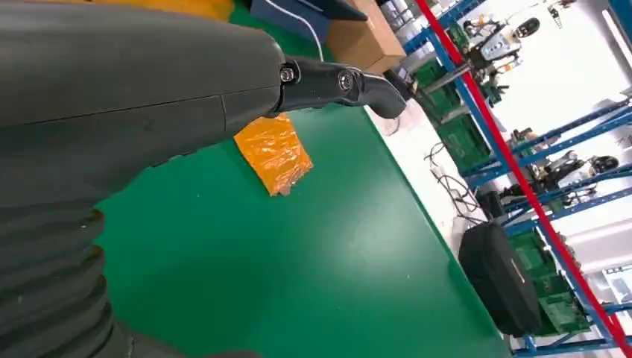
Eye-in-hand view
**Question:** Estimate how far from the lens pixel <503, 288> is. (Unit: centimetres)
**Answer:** Depth: 82.7 cm.

